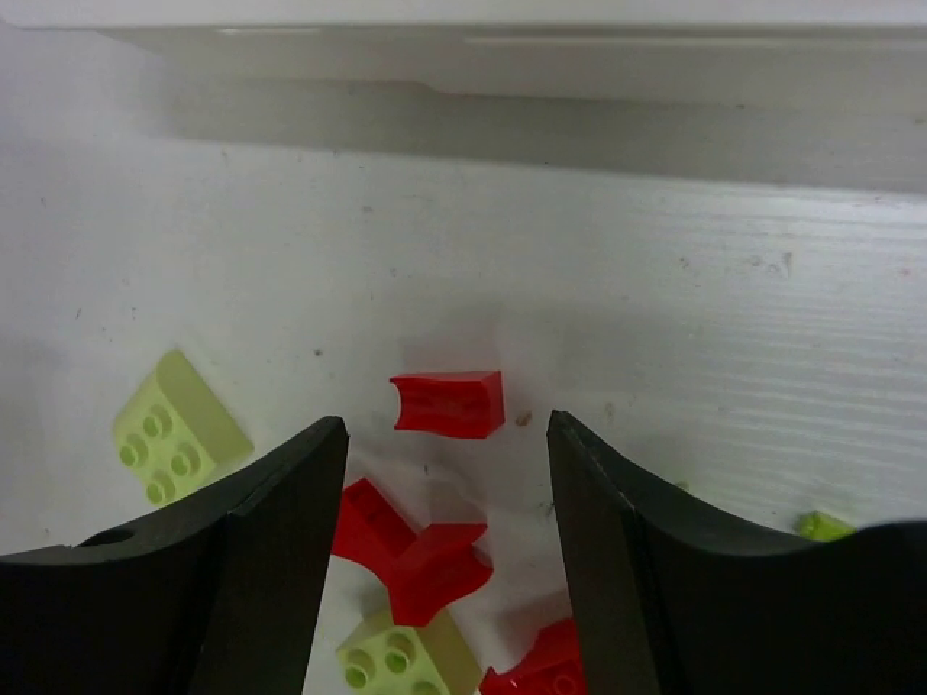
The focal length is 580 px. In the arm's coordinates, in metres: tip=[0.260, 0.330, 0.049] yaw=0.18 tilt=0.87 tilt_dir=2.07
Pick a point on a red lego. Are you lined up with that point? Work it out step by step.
Red lego: at (449, 404)
Where the gripper would land if lowered vertically: (463, 417)
Gap right in the picture ≈ -0.003 m
Gap up in the picture ≈ 0.004 m
Picture right, in the arm's axes = (cos(yaw), sin(yaw)) = (cos(0.18), sin(0.18)) = (0.984, 0.179)
Picture up, in the arm's axes = (-sin(yaw), cos(yaw)) = (-0.179, 0.984)
Move = gap right × picture right + gap up × picture up = -0.003 × (0.984, 0.179) + 0.004 × (-0.179, 0.984) = (-0.004, 0.003) m
Target = tip + move = (0.260, 0.330) + (-0.004, 0.003) = (0.256, 0.333) m
Distance to move = √((-0.004)² + 0.003²) = 0.005 m
Lined up (within 0.02 m)? 0.005 < 0.02, so yes
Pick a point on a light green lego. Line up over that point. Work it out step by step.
Light green lego: at (175, 433)
Where the gripper would land if lowered vertically: (463, 417)
Gap right in the picture ≈ -0.096 m
Gap up in the picture ≈ -0.009 m
Picture right, in the arm's axes = (cos(yaw), sin(yaw)) = (cos(0.18), sin(0.18)) = (0.984, 0.179)
Picture up, in the arm's axes = (-sin(yaw), cos(yaw)) = (-0.179, 0.984)
Move = gap right × picture right + gap up × picture up = -0.096 × (0.984, 0.179) + (-0.009) × (-0.179, 0.984) = (-0.093, -0.026) m
Target = tip + move = (0.260, 0.330) + (-0.093, -0.026) = (0.167, 0.304) m
Distance to move = √((-0.093)² + (-0.026)²) = 0.097 m
Lined up before the move (within 0.02 m)? 0.097 ≥ 0.02, so no
